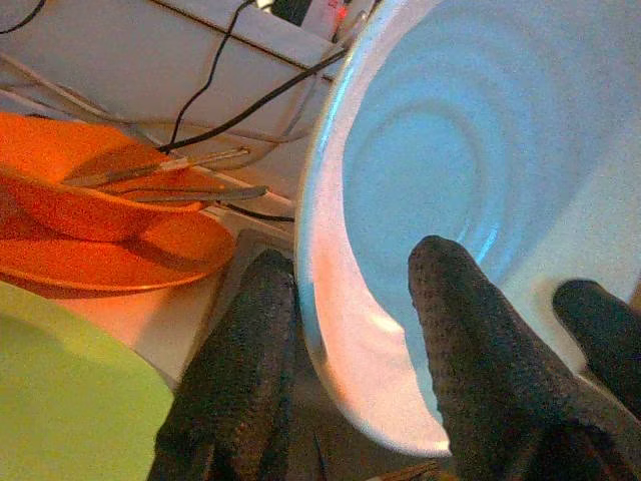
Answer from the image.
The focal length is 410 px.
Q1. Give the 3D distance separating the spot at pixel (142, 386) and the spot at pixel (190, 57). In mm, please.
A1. 389 mm or so.

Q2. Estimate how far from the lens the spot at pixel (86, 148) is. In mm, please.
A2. About 382 mm from the camera.

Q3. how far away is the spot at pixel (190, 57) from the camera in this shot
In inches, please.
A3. Around 18.2 in.

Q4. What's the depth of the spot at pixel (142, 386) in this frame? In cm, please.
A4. Depth: 20.6 cm.

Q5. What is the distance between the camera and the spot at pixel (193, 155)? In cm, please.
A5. Its depth is about 49.4 cm.

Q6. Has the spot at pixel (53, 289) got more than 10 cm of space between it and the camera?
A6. yes

